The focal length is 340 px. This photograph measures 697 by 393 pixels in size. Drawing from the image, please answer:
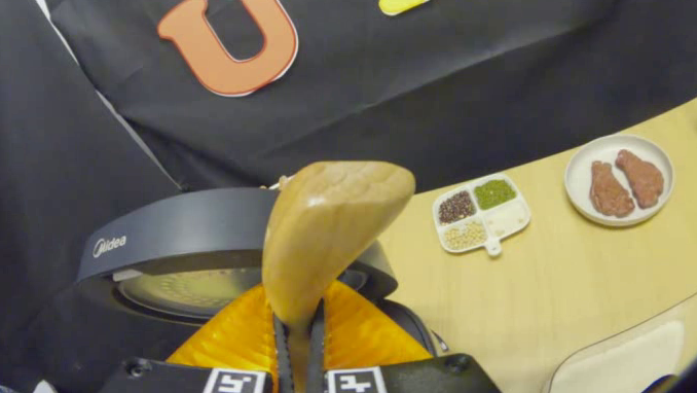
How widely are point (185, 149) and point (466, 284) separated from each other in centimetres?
73.0

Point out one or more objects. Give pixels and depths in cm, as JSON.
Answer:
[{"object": "wooden spoon", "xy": [332, 224], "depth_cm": 8.6}]

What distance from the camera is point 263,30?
0.581 metres

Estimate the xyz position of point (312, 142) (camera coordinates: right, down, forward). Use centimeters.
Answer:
(-8.2, -13.9, 73.7)

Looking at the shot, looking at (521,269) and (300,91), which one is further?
(300,91)

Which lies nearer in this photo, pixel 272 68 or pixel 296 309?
pixel 296 309

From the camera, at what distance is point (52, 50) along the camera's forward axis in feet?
1.503

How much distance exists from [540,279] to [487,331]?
11.1cm

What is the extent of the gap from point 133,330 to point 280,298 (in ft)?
3.555

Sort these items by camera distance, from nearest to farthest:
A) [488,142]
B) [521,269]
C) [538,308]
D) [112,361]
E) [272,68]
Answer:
[538,308] → [521,269] → [272,68] → [488,142] → [112,361]

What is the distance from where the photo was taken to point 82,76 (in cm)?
54.2

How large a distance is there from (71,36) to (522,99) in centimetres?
106.2

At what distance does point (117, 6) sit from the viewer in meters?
0.478

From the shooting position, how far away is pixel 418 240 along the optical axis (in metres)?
0.592

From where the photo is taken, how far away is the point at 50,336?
0.652 m

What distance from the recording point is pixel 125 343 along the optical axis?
0.890m

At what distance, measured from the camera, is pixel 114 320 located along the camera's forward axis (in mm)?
868

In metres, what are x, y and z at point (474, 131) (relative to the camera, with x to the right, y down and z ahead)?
(0.289, -0.155, 0.693)
